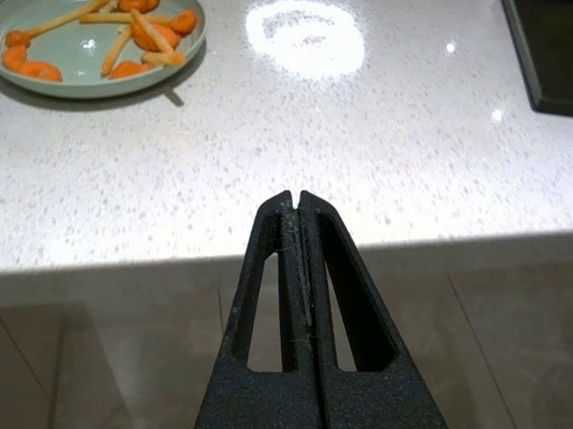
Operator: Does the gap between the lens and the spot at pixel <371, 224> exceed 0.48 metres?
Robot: no
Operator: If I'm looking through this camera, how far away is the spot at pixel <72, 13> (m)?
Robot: 0.502 metres
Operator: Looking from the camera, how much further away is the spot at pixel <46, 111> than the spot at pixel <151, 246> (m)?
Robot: 0.082 metres
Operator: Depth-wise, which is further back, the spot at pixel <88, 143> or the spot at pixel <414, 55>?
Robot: the spot at pixel <414, 55>
